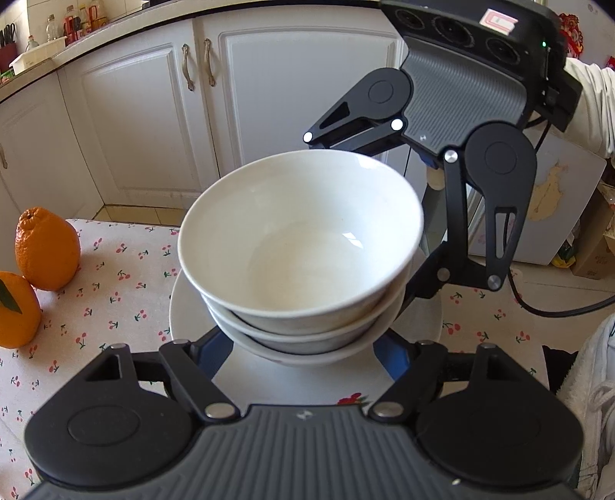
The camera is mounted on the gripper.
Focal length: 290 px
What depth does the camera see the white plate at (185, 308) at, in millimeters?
181 millimeters
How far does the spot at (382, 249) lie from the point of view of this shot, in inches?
5.4 inches
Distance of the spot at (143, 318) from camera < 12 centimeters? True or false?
false
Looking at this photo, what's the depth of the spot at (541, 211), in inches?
29.2 inches
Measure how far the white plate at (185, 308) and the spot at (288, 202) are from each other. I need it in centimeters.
9.9 centimeters
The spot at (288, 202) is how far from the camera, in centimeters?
16.0 centimeters
